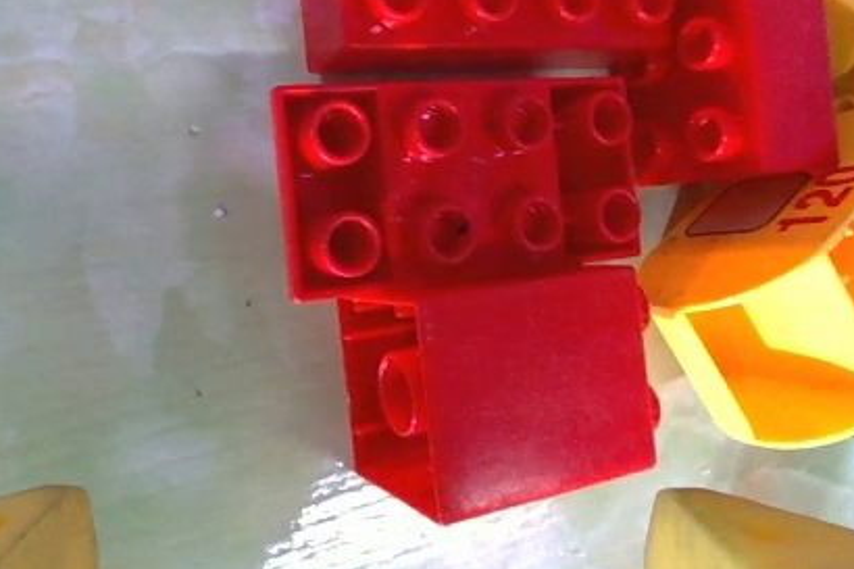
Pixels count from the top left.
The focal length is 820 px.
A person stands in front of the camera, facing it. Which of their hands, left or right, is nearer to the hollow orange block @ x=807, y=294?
left
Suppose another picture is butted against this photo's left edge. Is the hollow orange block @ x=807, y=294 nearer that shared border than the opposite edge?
no
